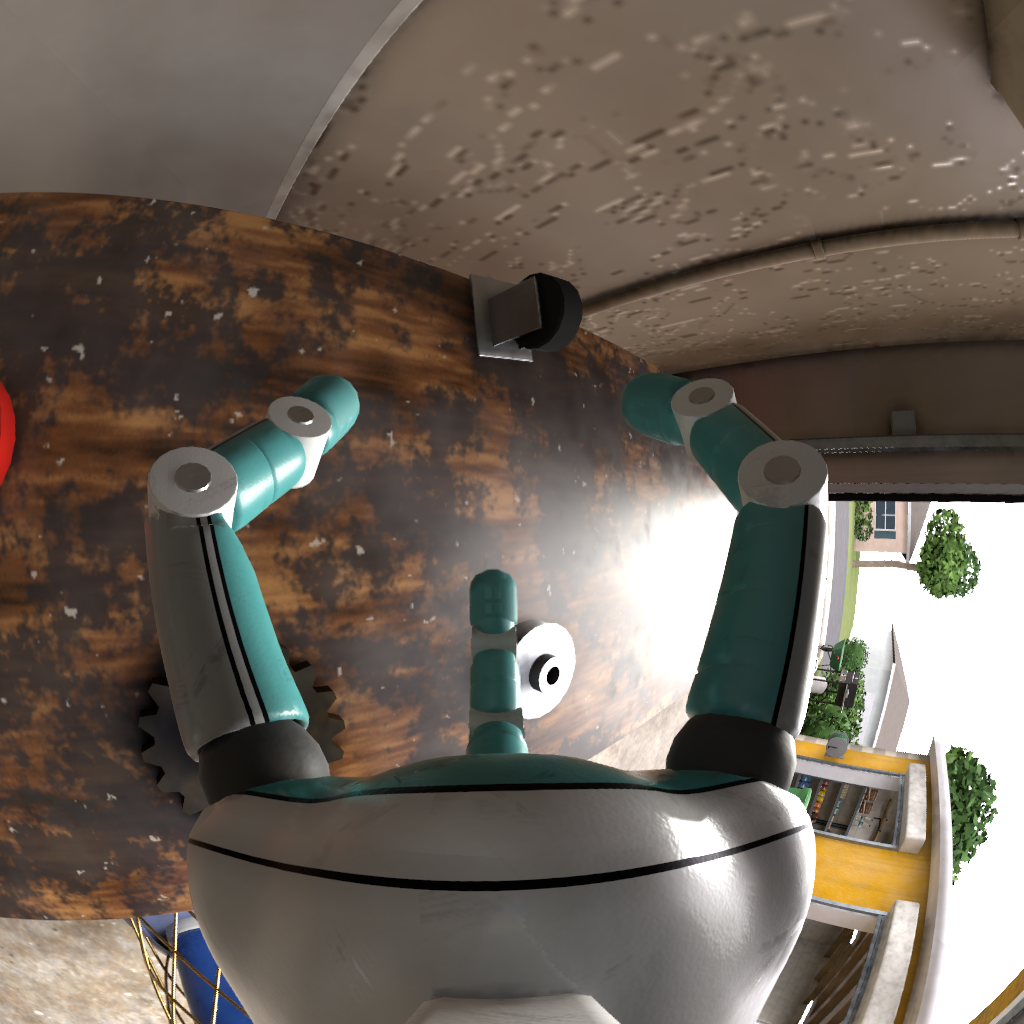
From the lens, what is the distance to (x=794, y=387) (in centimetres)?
79.2

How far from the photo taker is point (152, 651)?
0.15 m

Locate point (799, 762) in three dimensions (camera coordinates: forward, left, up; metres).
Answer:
(4.595, -4.094, -3.567)

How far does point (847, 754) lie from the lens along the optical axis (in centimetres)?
439.1

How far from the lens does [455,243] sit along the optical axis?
1.631 ft

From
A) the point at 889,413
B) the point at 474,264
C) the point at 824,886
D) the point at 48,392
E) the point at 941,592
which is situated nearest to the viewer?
the point at 48,392

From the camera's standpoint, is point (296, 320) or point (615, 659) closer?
point (296, 320)

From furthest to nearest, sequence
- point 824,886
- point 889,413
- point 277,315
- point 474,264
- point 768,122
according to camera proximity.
point 824,886 > point 889,413 > point 474,264 > point 768,122 > point 277,315

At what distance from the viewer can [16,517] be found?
0.10m

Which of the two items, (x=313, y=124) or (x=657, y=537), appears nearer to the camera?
(x=313, y=124)

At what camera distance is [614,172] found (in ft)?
1.14

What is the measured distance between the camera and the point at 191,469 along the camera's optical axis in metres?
0.06

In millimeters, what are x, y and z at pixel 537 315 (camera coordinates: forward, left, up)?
(244, -15, 117)

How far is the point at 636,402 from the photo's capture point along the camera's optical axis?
0.366 ft

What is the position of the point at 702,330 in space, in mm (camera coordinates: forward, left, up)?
(736, -364, 347)

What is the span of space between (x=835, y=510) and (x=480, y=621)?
11.39m

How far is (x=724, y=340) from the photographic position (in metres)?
0.77

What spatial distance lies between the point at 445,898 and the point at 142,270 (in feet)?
0.81

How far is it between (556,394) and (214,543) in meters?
0.29

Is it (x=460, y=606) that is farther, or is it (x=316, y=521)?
(x=460, y=606)

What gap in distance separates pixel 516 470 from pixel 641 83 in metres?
0.34

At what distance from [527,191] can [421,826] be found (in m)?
0.52

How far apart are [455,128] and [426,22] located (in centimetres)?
12.4
